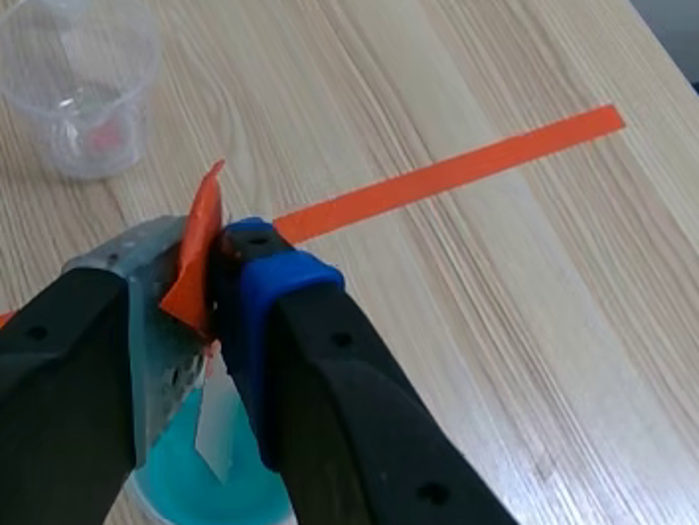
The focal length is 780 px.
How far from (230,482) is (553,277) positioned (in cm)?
22.9

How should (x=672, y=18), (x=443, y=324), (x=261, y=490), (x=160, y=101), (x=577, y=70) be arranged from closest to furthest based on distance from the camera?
(x=261, y=490) → (x=443, y=324) → (x=160, y=101) → (x=577, y=70) → (x=672, y=18)

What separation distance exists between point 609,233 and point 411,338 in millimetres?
148

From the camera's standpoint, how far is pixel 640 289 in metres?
0.49

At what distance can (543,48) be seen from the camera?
21.61 inches

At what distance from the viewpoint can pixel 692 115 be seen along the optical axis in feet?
1.78

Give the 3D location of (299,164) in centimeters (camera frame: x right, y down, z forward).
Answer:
(-3.2, -6.2, 49.0)

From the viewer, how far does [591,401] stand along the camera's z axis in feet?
1.51

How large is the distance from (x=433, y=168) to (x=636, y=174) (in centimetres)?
13.5

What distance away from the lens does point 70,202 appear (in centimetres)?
45.9

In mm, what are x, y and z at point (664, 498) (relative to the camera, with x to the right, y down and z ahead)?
(173, 130, 444)

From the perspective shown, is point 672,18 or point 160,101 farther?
point 672,18

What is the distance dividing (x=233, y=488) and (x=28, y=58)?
308 millimetres

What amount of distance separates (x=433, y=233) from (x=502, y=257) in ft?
0.15

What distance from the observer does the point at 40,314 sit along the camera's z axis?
0.09 meters

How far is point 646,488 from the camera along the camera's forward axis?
0.45m

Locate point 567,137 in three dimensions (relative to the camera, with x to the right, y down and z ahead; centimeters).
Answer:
(14.4, -8.4, 52.4)

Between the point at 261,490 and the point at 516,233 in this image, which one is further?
the point at 516,233

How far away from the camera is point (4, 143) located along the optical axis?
0.47 meters

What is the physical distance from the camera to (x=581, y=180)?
0.51m

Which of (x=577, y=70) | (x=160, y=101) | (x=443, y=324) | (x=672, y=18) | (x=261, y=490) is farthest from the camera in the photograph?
(x=672, y=18)

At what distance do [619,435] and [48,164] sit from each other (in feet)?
1.22

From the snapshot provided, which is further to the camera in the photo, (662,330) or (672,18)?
(672,18)
